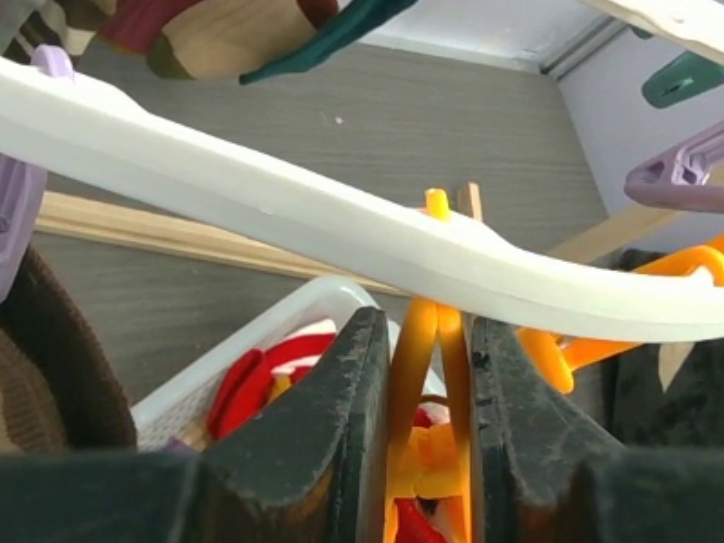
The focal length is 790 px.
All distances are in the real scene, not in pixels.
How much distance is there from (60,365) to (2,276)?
0.080ft

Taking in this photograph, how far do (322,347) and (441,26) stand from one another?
49.9cm

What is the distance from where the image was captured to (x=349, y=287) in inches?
23.67

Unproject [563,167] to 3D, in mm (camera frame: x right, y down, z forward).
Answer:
(265, -135, 1002)

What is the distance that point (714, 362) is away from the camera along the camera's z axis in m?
0.73

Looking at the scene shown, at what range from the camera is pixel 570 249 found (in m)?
0.70

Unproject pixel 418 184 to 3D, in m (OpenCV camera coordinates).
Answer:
(0.062, -0.094, 0.840)

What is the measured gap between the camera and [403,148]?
84.8cm

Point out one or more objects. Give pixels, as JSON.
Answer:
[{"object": "orange peg", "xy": [427, 356]}]

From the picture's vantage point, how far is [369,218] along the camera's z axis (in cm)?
12.1

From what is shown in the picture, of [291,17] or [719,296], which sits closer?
[719,296]

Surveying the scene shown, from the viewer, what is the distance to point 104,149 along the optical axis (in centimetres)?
11.4

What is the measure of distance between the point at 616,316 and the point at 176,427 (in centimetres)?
43.4

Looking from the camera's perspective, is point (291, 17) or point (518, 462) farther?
point (291, 17)

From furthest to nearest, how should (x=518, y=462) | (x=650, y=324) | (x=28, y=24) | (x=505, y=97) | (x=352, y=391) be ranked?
1. (x=505, y=97)
2. (x=28, y=24)
3. (x=650, y=324)
4. (x=352, y=391)
5. (x=518, y=462)

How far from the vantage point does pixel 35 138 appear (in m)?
0.11

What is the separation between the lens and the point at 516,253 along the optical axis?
0.416ft

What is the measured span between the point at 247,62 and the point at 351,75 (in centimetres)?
25.8
